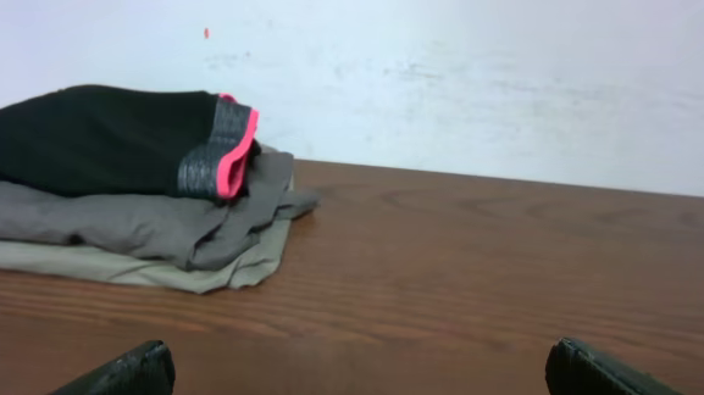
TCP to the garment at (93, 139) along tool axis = 29.8 centimeters
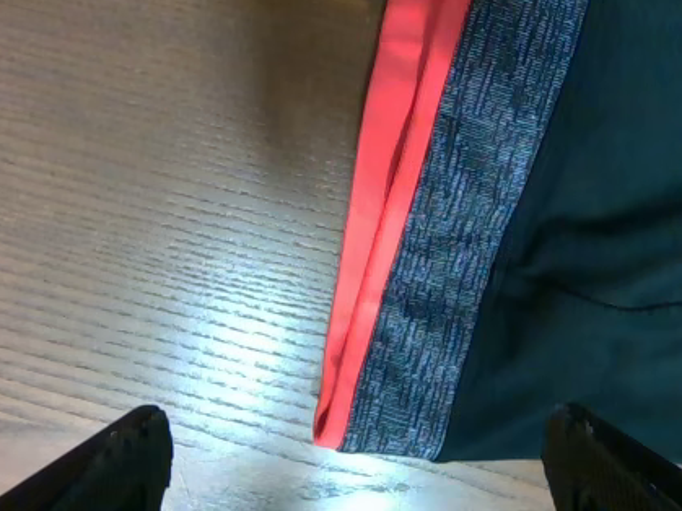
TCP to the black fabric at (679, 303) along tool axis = 11.3 centimeters
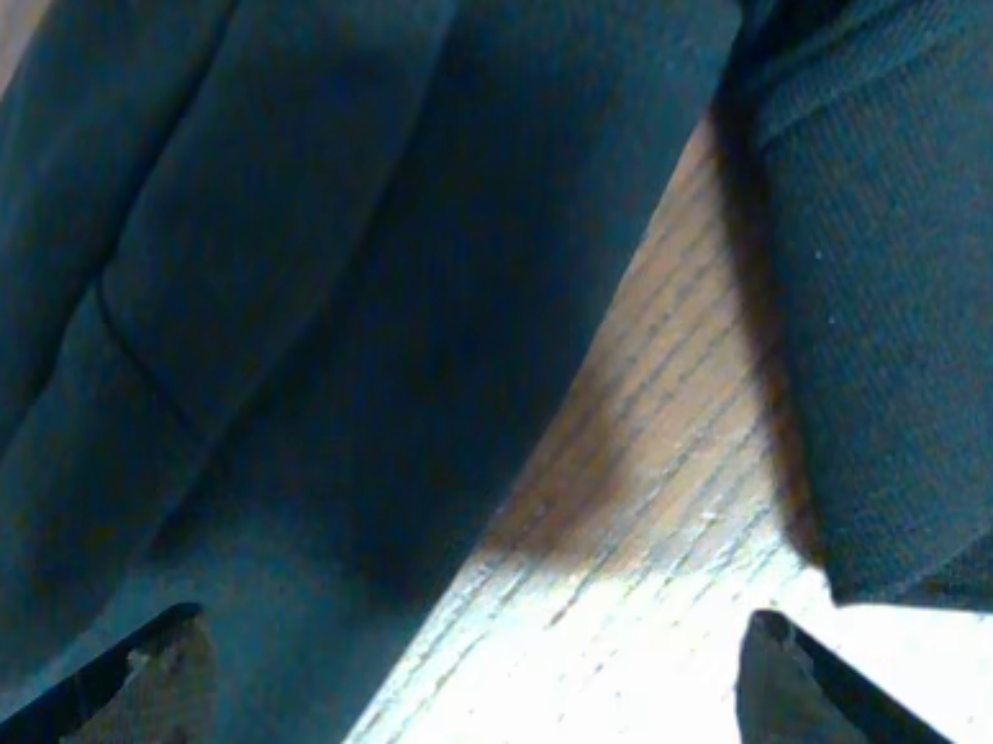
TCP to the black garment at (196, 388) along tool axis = 3.7 centimeters
